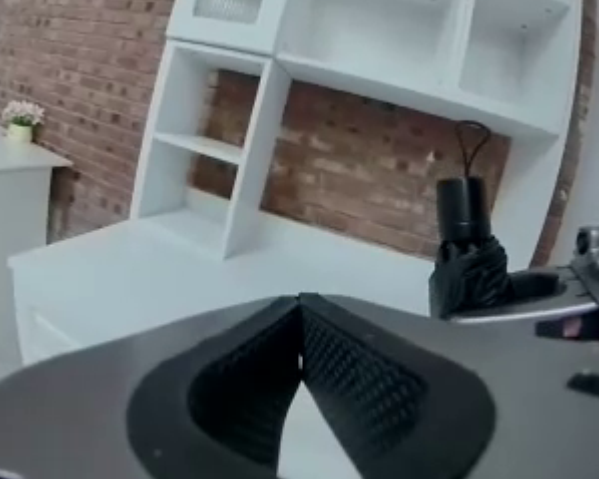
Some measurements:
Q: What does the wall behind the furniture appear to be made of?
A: Brick
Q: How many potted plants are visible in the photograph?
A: One
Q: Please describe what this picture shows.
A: A gripper is positioned in front of a white desk with a shelved hutch, with a folded black umbrella on the right and a small potted flower on another white surface to the left.
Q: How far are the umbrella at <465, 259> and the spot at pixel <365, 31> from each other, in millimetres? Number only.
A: 791
